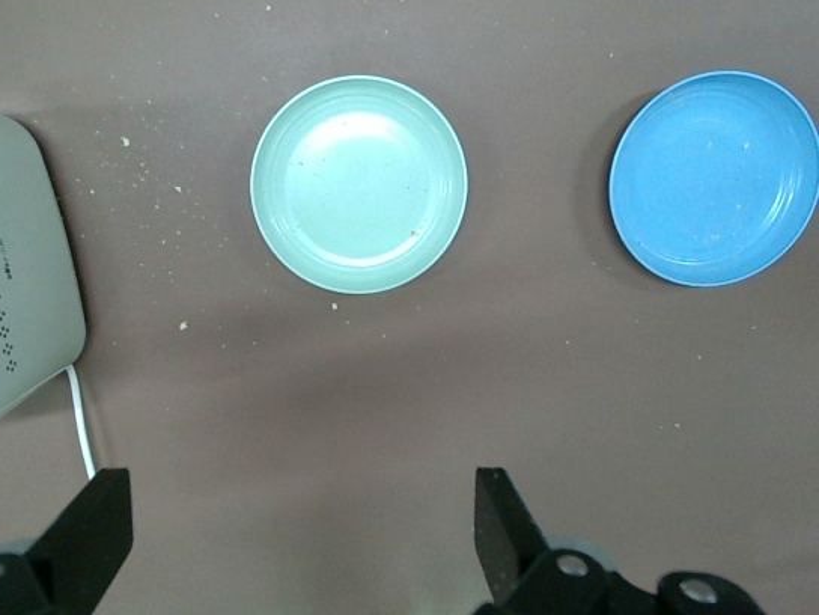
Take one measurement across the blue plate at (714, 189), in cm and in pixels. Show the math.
Physical span ~ 19.7 cm
Edges: (714, 73), (714, 285)
Span in pixels = 285 - 73 = 212 px
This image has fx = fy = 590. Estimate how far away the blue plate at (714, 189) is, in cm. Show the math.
Depth = focal length * physical span / span in pixels = 590 * 19.7 / 212 = 54.8 cm
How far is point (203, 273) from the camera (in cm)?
56.7
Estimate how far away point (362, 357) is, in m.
0.582
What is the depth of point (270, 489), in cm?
60.5
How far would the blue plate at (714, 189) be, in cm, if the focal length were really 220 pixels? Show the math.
Depth = focal length * physical span / span in pixels = 220 * 19.7 / 212 = 20.4 cm
